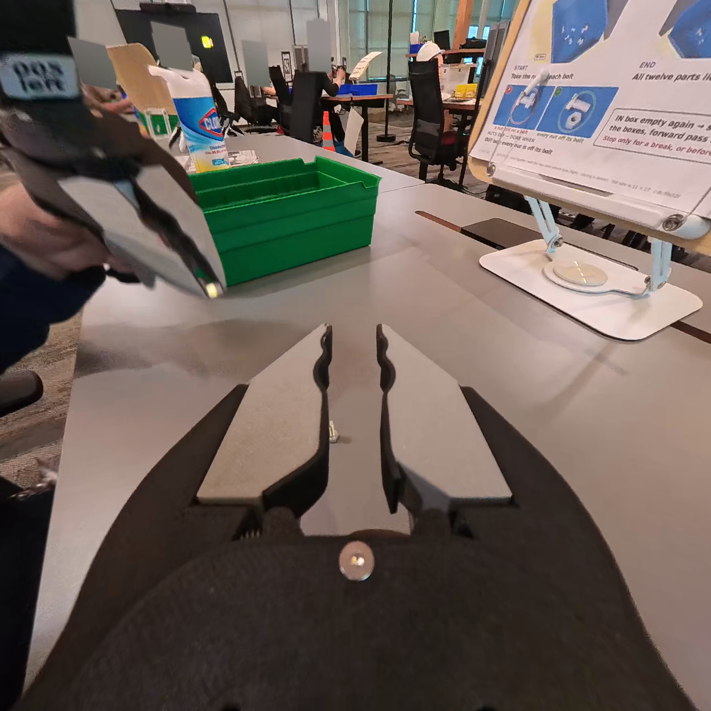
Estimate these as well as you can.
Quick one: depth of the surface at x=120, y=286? Maybe 17 in.
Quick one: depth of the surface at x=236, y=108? Maybe 189 in.
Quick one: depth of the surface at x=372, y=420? Maybe 10 in.
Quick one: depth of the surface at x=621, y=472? Maybe 8 in.
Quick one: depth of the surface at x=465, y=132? Maybe 101 in.
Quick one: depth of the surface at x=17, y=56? Maybe 7 in.
